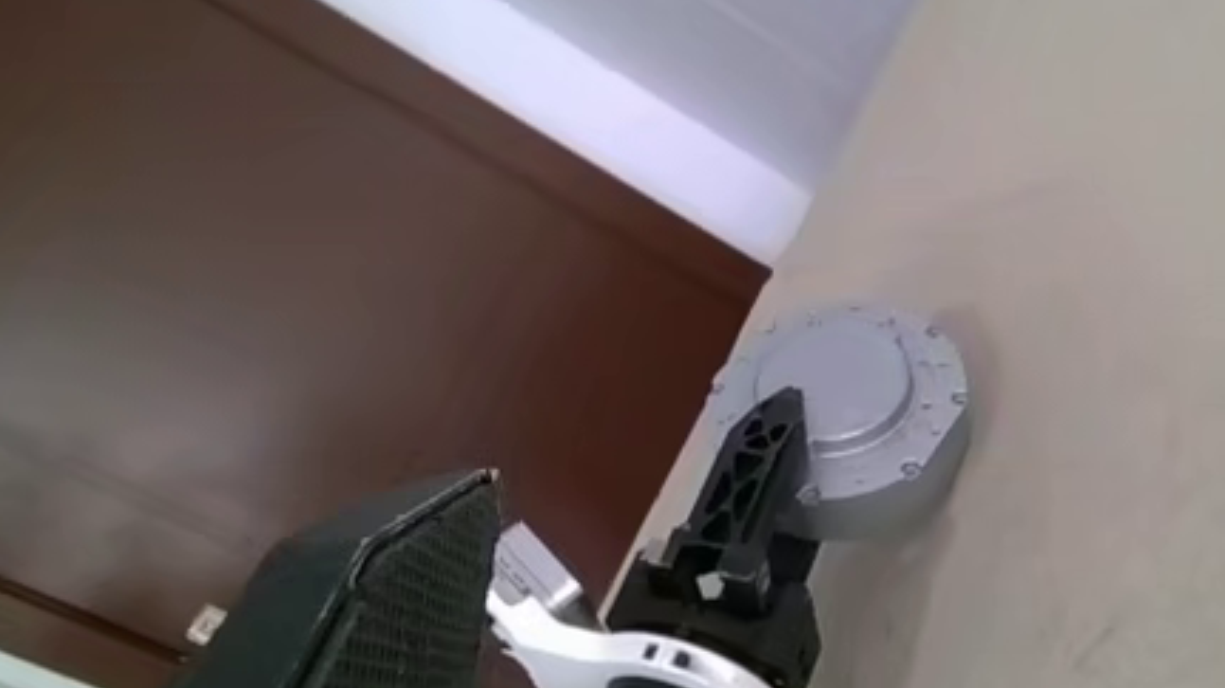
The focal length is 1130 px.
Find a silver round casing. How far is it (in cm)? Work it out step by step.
Location: (879, 371)
Opposite edges: (780, 322), (934, 508)
Span in the image = √((934 - 780)² + (508 - 322)²) = 241 px
Actual span ≈ 8.9 cm
Distance from the camera = focal length × actual span / span in the image = 1130 × 8.9 / 241 = 41.7 cm
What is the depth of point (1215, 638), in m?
0.249
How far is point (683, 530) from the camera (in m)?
0.352
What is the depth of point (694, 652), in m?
0.324
